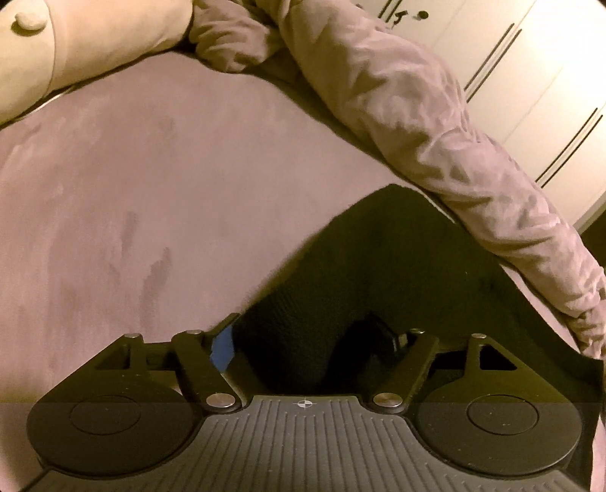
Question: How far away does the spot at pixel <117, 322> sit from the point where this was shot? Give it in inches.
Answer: It's roughly 5.1 in from the lens.

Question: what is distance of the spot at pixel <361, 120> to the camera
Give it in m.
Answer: It's roughly 0.408 m from the lens.

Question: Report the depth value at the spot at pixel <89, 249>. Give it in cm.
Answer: The depth is 14.4 cm.

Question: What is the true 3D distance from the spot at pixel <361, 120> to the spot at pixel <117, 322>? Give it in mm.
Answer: About 419 mm, straight-line.

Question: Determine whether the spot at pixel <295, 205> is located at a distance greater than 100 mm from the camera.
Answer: yep

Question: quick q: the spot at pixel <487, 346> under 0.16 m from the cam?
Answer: yep

